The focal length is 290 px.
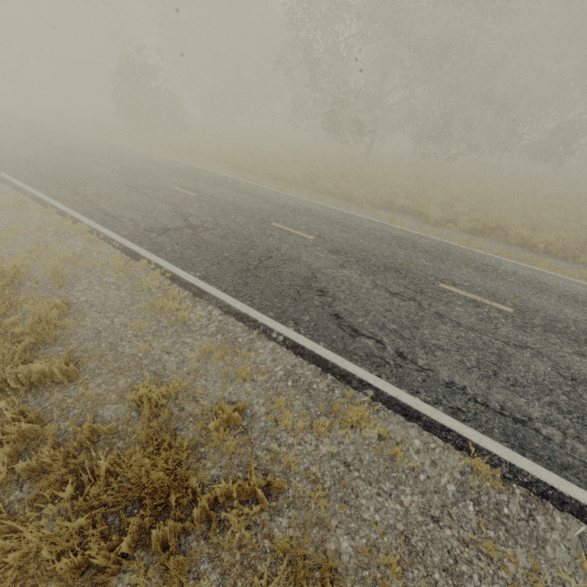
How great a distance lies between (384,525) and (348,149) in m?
29.4

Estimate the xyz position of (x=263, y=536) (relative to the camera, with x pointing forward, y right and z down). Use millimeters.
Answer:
(2795, -284, 2310)

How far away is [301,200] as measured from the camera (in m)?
11.8

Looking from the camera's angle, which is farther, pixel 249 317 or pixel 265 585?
pixel 249 317

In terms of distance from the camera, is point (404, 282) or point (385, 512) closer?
point (385, 512)

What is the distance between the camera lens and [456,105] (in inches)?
829

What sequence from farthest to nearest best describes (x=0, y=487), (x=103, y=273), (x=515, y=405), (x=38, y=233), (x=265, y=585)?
(x=38, y=233)
(x=103, y=273)
(x=515, y=405)
(x=0, y=487)
(x=265, y=585)

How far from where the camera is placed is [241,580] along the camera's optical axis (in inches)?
99.5

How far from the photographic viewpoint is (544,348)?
523 cm

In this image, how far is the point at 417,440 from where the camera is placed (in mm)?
3756

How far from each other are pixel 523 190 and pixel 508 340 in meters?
18.5

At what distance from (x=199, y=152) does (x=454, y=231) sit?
48.6 ft

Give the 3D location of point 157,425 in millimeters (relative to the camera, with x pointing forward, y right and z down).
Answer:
(3016, -1399, 1352)

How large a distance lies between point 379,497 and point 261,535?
4.24 feet

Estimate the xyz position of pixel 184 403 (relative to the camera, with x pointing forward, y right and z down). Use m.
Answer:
(3.88, -1.44, 1.45)

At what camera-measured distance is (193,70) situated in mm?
33688

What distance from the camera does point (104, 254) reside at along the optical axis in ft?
22.3

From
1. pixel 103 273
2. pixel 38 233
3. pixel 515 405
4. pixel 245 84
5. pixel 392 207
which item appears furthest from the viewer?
pixel 245 84

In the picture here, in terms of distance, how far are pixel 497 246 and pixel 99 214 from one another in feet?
42.3

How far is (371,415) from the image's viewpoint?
13.1 ft

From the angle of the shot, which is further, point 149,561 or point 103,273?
point 103,273

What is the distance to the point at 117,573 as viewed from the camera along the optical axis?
249 centimetres

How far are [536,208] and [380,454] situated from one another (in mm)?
18111
